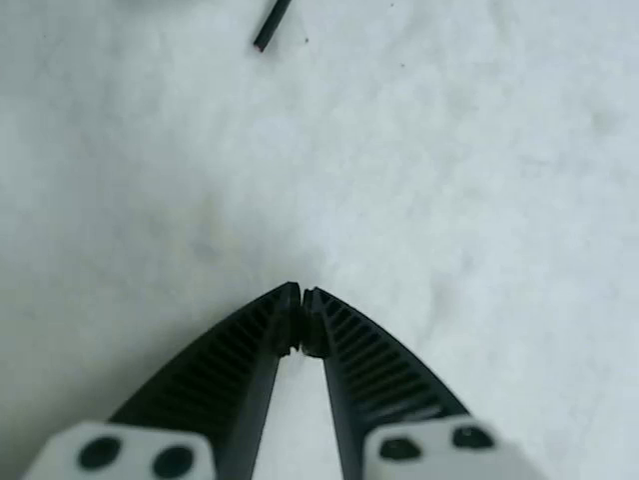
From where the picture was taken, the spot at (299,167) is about 0.138 m away.
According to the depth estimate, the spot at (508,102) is 0.147 m from the camera.
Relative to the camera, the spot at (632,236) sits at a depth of 0.147 m.
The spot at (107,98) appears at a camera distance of 0.133 m.
